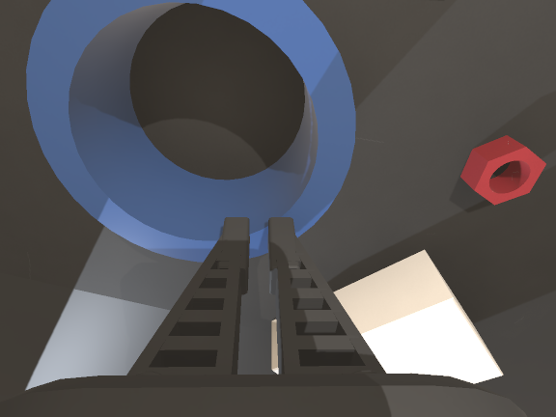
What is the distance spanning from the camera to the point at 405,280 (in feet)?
0.588

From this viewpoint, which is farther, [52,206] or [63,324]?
[63,324]

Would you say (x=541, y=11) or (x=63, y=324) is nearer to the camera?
(x=541, y=11)

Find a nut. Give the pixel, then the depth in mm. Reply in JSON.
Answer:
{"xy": [511, 178], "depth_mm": 154}

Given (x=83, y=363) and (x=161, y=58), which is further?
(x=83, y=363)

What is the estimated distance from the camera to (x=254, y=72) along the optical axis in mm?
131

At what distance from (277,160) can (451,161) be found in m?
0.084

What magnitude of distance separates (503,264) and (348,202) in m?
0.108

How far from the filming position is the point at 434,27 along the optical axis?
0.123m

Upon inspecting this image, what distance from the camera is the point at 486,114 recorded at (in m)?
0.142

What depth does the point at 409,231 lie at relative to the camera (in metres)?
0.179

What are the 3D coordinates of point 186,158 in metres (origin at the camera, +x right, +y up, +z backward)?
(-0.045, 0.024, -0.152)

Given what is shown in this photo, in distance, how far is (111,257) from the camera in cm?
18.7

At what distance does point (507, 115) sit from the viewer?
0.468 feet

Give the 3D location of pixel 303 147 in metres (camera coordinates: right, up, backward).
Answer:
(0.010, 0.025, -0.126)

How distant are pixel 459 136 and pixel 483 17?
0.047 meters

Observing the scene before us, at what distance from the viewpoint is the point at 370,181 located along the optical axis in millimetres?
161

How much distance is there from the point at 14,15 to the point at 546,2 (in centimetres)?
19.9

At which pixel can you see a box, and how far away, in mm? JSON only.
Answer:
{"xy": [413, 323], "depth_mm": 167}
